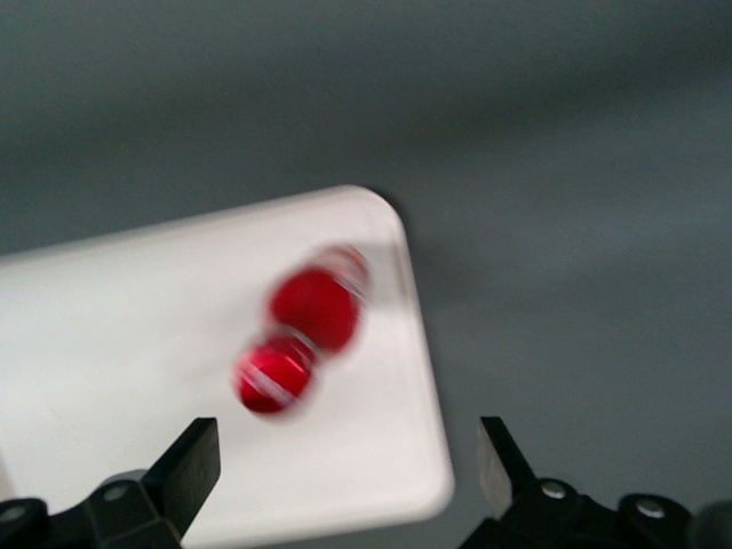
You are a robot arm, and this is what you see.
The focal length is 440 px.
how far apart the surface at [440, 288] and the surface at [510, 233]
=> 63mm.
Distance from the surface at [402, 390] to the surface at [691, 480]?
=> 248mm.
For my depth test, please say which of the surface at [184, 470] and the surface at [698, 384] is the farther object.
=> The surface at [698, 384].
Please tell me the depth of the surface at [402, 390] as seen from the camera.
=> 334mm.
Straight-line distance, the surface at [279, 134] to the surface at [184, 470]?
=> 236mm.
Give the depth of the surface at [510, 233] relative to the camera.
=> 312mm.
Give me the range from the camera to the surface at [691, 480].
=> 352mm.
